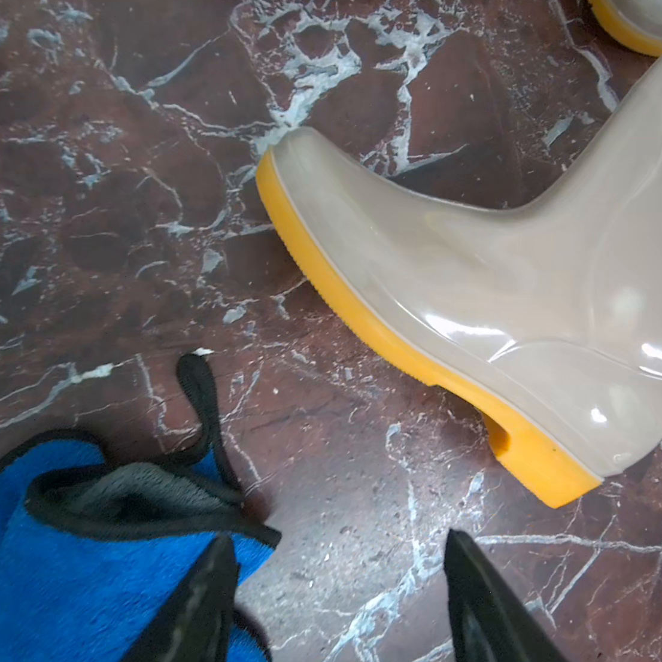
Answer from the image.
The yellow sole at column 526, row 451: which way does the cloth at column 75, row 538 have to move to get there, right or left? right
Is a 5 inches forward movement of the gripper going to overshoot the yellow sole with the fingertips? Yep.
